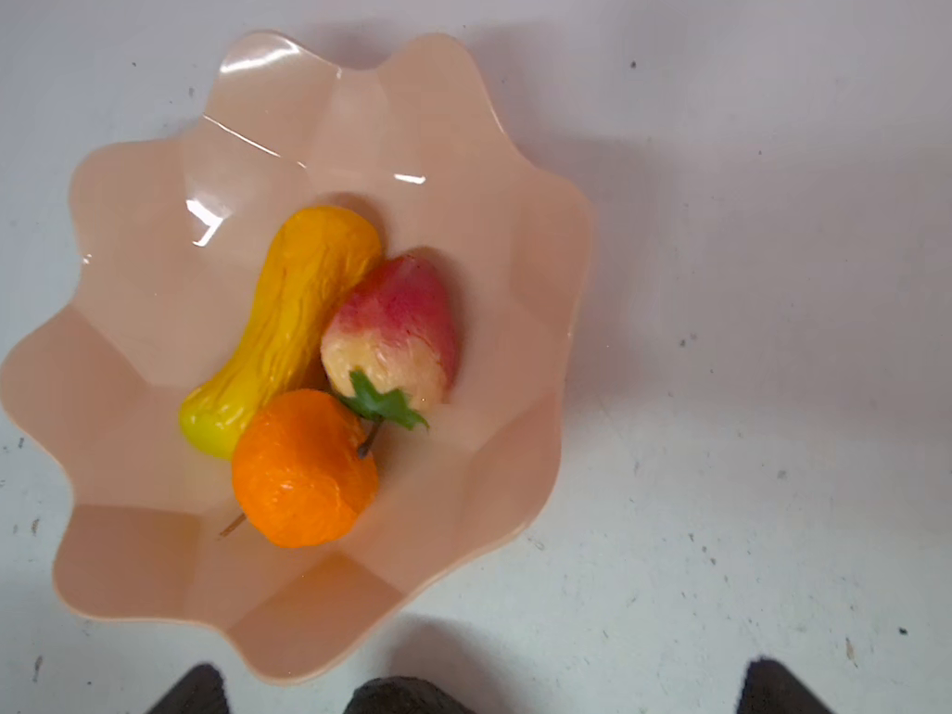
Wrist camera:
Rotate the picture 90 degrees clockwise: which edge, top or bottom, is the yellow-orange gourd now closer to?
top
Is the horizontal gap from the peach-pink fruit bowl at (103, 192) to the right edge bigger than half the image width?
yes
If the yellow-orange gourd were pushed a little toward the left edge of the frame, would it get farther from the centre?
yes
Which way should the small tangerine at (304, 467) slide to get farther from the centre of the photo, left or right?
left
